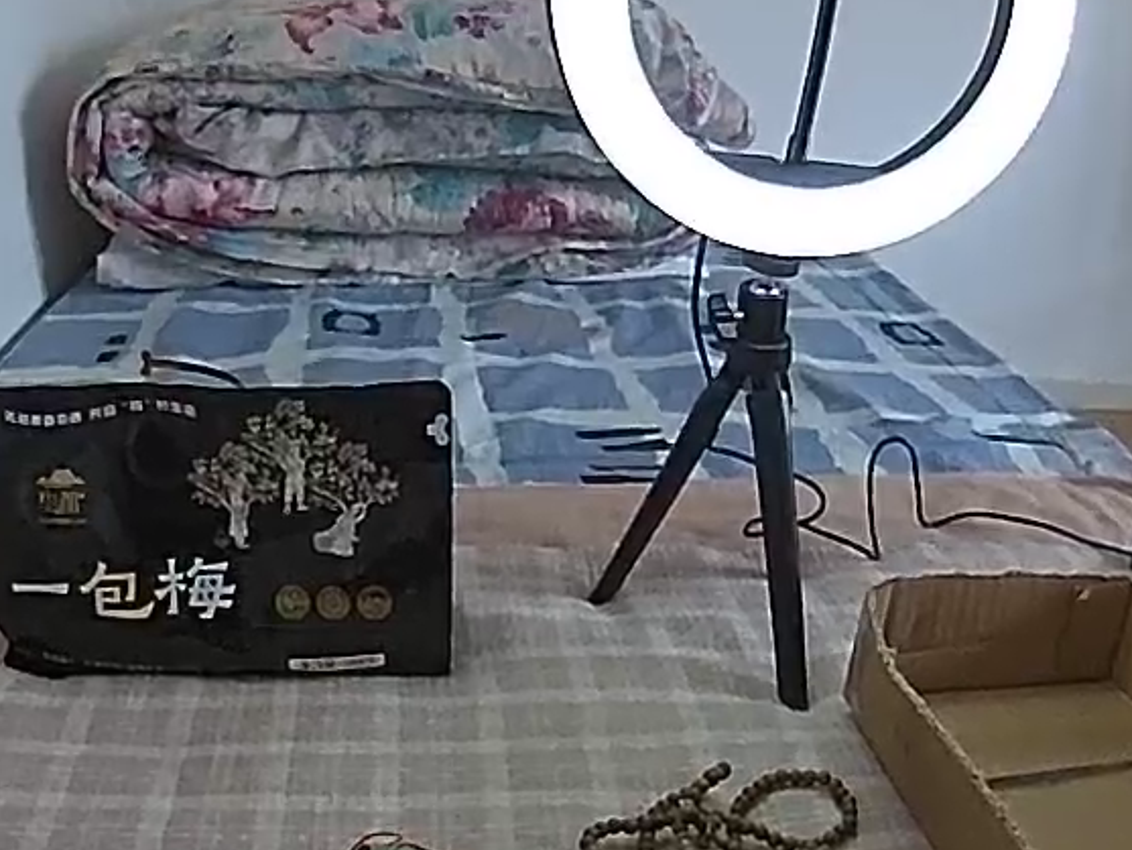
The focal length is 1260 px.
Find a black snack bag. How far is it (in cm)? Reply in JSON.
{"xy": [218, 558], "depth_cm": 59.5}
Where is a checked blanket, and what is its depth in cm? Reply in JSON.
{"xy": [100, 838], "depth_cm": 49.7}
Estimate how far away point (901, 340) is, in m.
1.25
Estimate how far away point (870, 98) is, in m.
1.78
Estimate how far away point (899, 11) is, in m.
1.72
